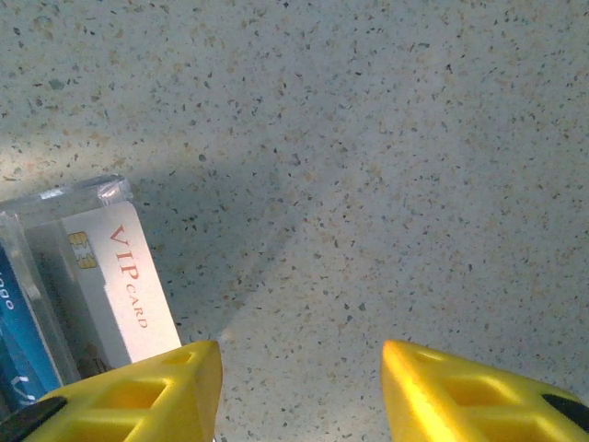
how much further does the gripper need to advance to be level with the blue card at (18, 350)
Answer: 1.0 cm
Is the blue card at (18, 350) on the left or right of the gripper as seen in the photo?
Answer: Left
